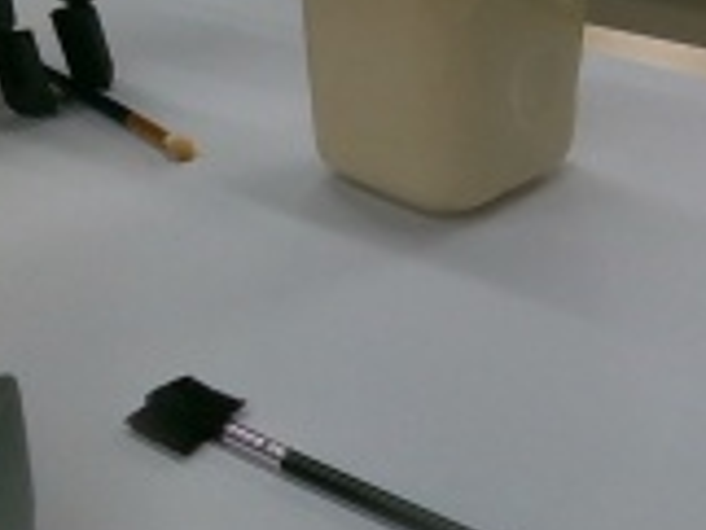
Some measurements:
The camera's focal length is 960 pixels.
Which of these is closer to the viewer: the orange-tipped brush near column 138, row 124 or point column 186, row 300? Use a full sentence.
When the orange-tipped brush near column 138, row 124 and point column 186, row 300 are compared by distance to the camera, the closer is point column 186, row 300.

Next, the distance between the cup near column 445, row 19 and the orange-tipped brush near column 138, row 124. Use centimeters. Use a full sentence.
Taking depth into account, the cup near column 445, row 19 and the orange-tipped brush near column 138, row 124 are 17.3 cm apart.

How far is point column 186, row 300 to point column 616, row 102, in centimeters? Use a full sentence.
The segment joining point column 186, row 300 and point column 616, row 102 has a length of 23.5 cm.

